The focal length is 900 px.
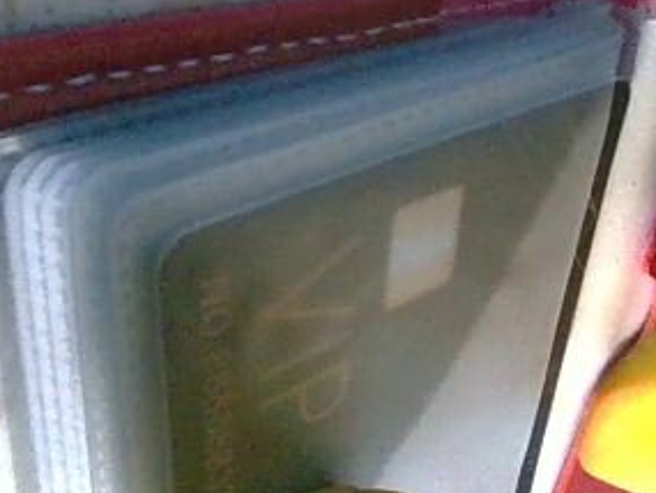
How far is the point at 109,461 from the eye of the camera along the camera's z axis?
2.68 inches

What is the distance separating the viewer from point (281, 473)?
0.272 feet

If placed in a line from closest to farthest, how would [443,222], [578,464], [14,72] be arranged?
[14,72]
[443,222]
[578,464]

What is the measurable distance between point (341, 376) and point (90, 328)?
2.7cm

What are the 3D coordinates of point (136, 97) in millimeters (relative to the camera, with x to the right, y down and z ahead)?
(-14, -11, 65)

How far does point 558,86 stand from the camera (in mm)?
83

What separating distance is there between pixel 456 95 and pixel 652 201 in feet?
0.136

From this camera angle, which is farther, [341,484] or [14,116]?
[341,484]

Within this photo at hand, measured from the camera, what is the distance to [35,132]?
0.196 feet

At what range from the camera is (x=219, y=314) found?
6.8 centimetres

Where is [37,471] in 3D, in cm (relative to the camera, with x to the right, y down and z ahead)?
(-2.2, 1.7, 7.0)

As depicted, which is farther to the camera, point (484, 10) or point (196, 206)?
point (484, 10)

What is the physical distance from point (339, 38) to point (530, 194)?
26 mm

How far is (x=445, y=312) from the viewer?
0.088m

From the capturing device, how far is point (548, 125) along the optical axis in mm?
85

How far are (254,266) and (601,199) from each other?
4.8 cm

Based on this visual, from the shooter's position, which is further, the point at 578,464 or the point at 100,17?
the point at 578,464

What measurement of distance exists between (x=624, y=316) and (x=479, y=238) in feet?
0.124

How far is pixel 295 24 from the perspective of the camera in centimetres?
7.1

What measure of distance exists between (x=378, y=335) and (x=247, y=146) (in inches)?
1.03

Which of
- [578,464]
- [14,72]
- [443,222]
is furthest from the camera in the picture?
[578,464]

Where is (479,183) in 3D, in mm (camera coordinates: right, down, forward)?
(14, -6, 81)

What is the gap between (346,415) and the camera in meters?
0.085
